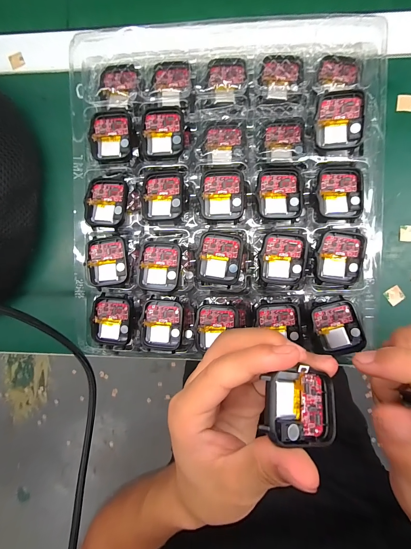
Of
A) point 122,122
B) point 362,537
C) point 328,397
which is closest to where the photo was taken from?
point 328,397

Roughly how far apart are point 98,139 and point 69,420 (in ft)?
3.799

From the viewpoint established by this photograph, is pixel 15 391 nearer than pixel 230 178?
No

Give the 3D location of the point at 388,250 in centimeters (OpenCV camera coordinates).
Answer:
(17.8, -2.4, 24.2)

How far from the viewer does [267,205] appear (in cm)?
21.4

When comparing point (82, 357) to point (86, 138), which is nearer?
point (82, 357)

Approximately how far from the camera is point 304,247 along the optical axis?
20.7 cm

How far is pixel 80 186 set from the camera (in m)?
0.226

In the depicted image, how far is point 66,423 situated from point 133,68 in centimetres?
122.2

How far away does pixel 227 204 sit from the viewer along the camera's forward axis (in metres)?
0.218

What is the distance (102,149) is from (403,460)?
0.981 ft

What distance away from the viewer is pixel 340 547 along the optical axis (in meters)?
0.270

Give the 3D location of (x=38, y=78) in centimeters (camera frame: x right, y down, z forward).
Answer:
(-17.8, -20.8, 26.5)

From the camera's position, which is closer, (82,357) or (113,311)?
(82,357)

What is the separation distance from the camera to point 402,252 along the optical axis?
0.242 metres

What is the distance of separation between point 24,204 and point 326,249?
0.286m

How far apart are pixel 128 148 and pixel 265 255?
15.2 cm

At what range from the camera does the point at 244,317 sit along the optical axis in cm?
23.0

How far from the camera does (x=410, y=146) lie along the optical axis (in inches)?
9.50

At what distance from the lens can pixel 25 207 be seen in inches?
9.75

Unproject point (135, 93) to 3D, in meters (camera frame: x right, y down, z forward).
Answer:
(-0.064, -0.165, 0.228)

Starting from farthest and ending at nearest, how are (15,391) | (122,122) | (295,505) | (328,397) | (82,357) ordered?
(15,391), (295,505), (122,122), (82,357), (328,397)

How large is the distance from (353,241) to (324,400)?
128 mm
